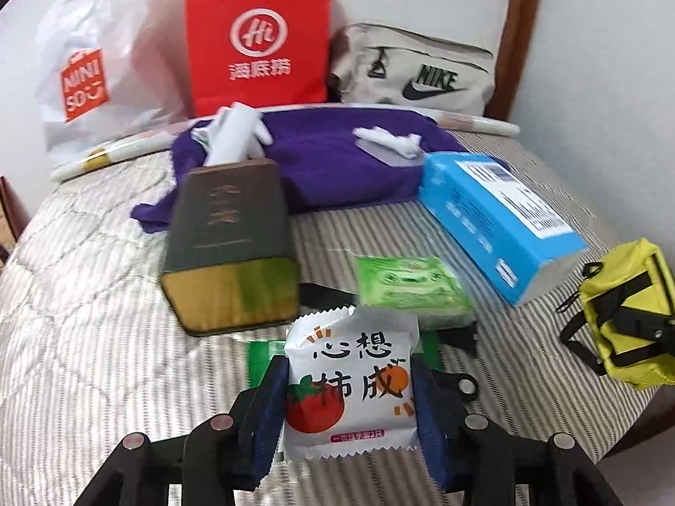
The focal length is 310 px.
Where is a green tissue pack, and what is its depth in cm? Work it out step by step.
Position in the image: (410, 288)
Edge pixels: (356, 293), (466, 293)
Span in pixels = 466 - 356 = 110 px
Real span ≈ 7.4 cm
Depth = focal length * real span / span in pixels = 310 * 7.4 / 110 = 20.9 cm
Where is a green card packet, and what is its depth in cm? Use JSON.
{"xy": [259, 358], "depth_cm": 17.7}
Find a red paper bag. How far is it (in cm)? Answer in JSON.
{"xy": [258, 36], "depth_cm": 34.1}
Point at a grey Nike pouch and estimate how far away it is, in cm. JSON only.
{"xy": [418, 66], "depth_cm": 42.8}
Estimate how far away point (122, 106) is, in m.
0.294
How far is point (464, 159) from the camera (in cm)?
27.1
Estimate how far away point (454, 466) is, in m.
0.062
